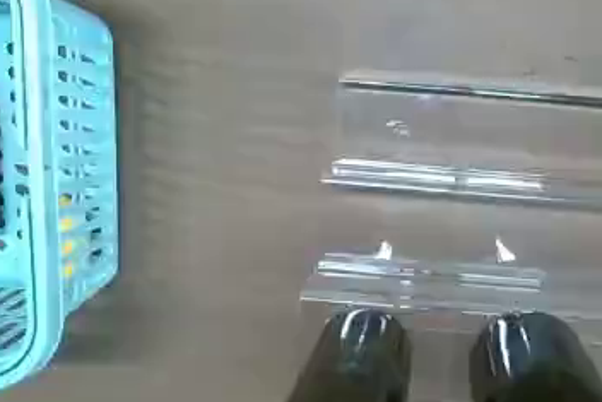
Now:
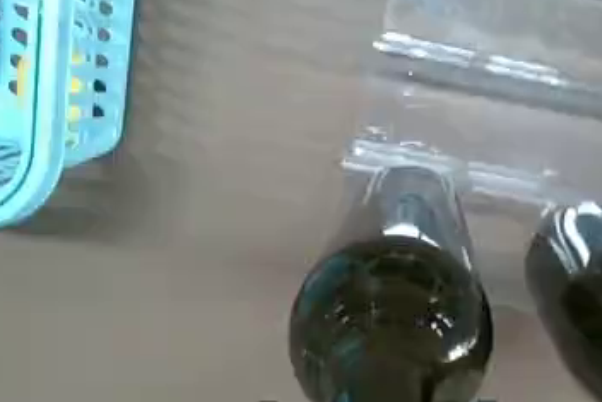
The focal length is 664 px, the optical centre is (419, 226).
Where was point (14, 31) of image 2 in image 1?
[17, 187]
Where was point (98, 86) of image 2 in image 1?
[93, 232]
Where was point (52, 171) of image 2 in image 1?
[53, 334]
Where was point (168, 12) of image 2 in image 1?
[146, 154]
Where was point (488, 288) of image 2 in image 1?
[459, 367]
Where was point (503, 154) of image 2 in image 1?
[458, 248]
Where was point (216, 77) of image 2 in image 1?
[195, 208]
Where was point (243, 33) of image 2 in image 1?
[214, 167]
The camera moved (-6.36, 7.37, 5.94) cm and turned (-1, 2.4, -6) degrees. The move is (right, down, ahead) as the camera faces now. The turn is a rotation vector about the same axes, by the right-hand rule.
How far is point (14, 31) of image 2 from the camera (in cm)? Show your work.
In image 1: (17, 187)
Lens distortion: small
Corrected for the turn = (17, 187) rotated by (1, -2.4, 6) degrees = (-16, 130)
Shift in y = 130 - 31 = 99 px
Pixels from centre = 130 - 226 = -96 px
Depth = (focal length × move down - pixels from centre × move ahead) / shift = (664 × 7.37 - (-96) × 5.94) / 99 = (4893.68 - (-570.24)) / 99 = 5463.92 / 99 = 55.2 cm
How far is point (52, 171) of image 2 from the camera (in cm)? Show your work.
In image 1: (53, 334)
Lens distortion: small
Corrected for the turn = (53, 334) rotated by (1, -2.4, 6) degrees = (8, 284)
Shift in y = 284 - 171 = 113 px
Pixels from centre = 284 - 226 = 58 px
Depth = (focal length × move down - pixels from centre × move ahead) / shift = (664 × 7.37 - 58 × 5.94) / 113 = (4893.68 - 344.52) / 113 = 4549.16 / 113 = 40.3 cm
